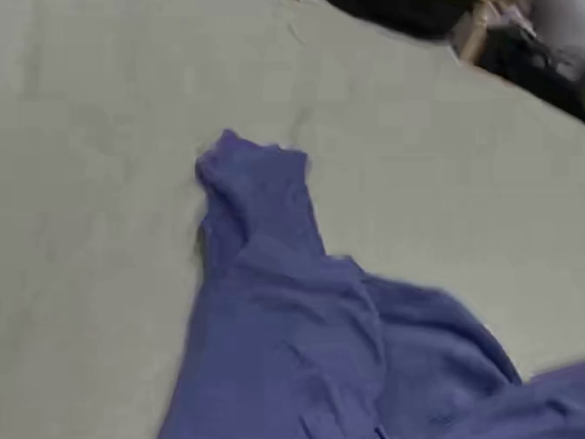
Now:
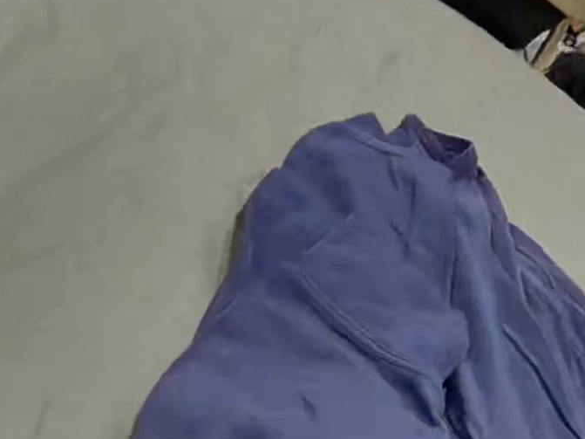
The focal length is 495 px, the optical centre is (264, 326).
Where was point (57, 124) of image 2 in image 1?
[0, 303]
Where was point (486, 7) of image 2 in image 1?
[401, 11]
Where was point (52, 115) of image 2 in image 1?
out of view
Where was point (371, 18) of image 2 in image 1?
[284, 71]
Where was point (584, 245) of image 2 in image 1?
[530, 254]
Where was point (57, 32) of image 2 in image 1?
out of view
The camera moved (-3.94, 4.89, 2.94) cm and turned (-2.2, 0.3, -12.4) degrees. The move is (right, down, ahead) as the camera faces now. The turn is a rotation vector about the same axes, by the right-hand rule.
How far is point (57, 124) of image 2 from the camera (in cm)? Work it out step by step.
In image 1: (0, 303)
Lens distortion: too large to triangulate
Depth ≈ 23.1 cm
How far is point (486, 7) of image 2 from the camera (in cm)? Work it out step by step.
In image 1: (401, 11)
Lens distortion: too large to triangulate
Depth ≈ 98.2 cm
